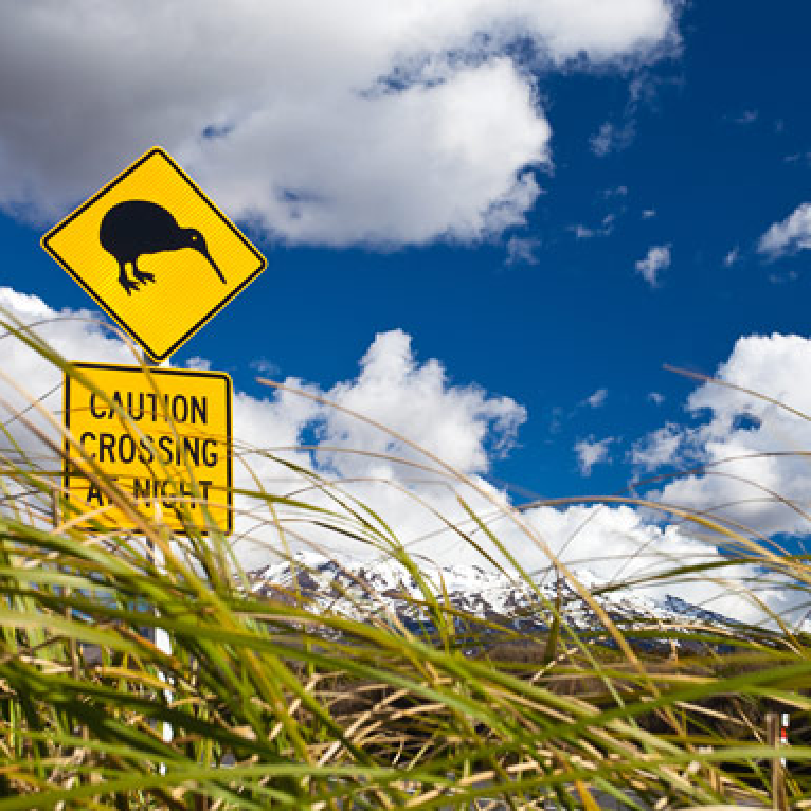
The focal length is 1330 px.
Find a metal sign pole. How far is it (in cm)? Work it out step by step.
Position in the image: (161, 634)
Endpoints: (161, 363), (166, 740)
Apparent span = sqrt((166 - 161)^2 + (740 - 363)^2) = 377 px
Physical span: about 132.8 cm
Distance from the camera = focal length * physical span / apparent span = 1330 * 132.8 / 377 = 468.5 cm
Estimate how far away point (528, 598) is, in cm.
330.6
